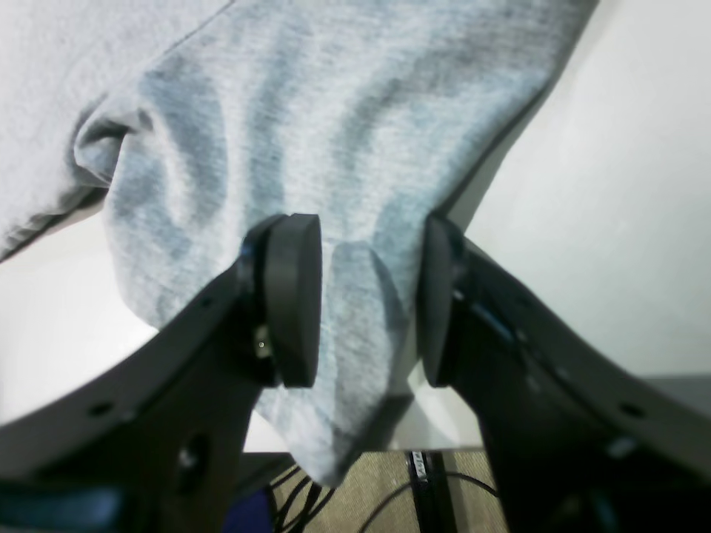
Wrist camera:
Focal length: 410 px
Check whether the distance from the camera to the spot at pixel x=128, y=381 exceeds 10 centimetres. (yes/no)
No.
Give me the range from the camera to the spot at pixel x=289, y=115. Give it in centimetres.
That's 13.4 centimetres.
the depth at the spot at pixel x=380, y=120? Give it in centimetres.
11.7 centimetres from the camera.
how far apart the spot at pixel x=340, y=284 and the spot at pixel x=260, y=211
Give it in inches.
Close to 1.5 inches.
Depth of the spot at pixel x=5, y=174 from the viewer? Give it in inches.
It's about 9.4 inches away.
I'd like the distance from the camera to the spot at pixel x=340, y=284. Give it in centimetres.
About 11.5 centimetres from the camera.
